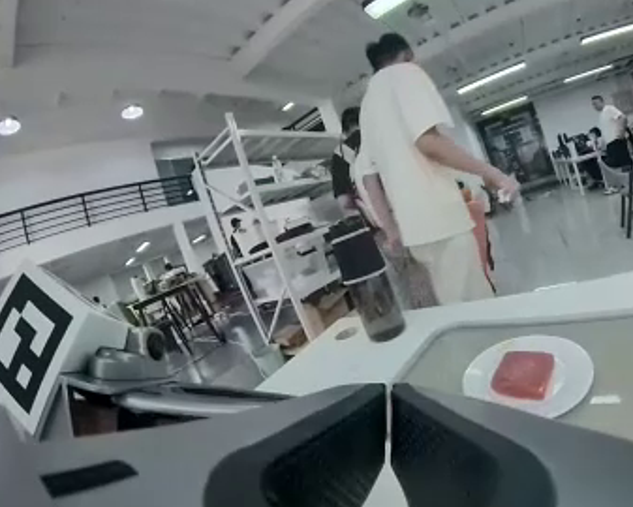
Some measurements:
Looking at this photo, is pixel column 622, row 423 farther from the camera than pixel column 297, row 186? Yes or no? No.
Camera distance of pixel column 267, row 293 in m? 2.31 meters.
What depth would a depth sensor at the camera report for pixel column 427, row 175 in m? 0.89 meters.
What depth does the camera see pixel column 222, row 77 at in m? 2.57 meters.
Depth to pixel column 395, row 368, please. I need it in m. 0.43 meters.
Guess how far pixel column 292, row 10 is from the lens. I need it in m. 1.94 meters.
What is the Euclidean distance between pixel column 267, row 293 and pixel column 427, row 175 in m? 1.71 meters.
How far off is pixel column 292, row 10 from pixel column 297, row 186 in m? 1.48 meters.
